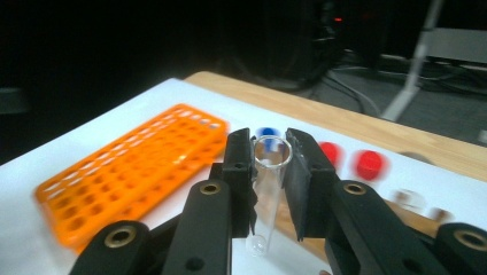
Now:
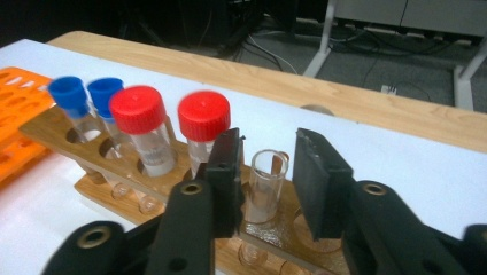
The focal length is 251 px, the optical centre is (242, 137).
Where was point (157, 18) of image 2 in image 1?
[248, 54]
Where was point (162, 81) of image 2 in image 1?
[276, 120]
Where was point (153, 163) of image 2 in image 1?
hidden
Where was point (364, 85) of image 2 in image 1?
[459, 128]
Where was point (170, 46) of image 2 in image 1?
[255, 78]
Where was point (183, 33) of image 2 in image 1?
[268, 67]
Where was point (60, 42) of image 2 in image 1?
[194, 80]
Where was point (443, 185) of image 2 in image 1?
out of view
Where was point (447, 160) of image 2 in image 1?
out of view
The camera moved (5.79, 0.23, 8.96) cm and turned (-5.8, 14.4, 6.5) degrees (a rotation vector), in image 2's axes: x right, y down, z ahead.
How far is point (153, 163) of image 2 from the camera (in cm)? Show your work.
Match in image 1: hidden, so can't triangulate
Estimated depth ≈ 12.4 cm
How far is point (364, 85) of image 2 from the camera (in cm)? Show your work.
Match in image 1: (459, 128)
Lens distortion: small
Corrected for the turn = (459, 128) rotated by (5.8, -14.4, -6.5) degrees = (365, 88)
Shift in y = 88 − 85 = 3 px, too small to triangulate
Estimated depth ≈ 137.2 cm
